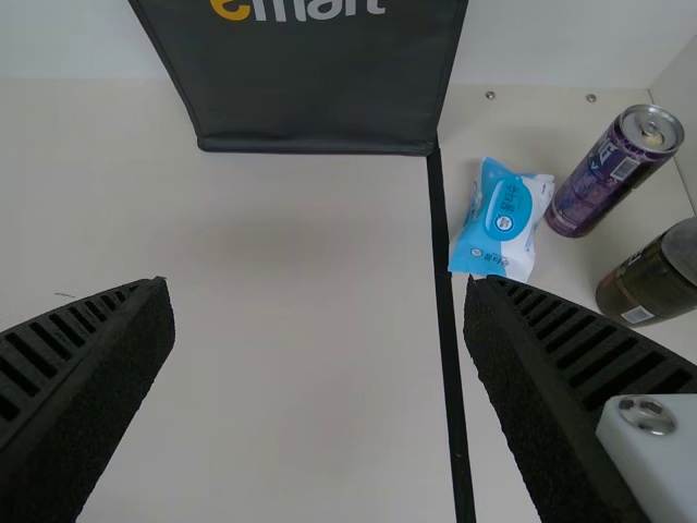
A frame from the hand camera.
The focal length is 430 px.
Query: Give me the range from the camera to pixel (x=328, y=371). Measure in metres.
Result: 0.429 m.
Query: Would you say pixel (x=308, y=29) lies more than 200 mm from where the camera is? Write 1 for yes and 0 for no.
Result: 1
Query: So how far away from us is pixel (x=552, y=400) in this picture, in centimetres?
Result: 7.1 cm, roughly.
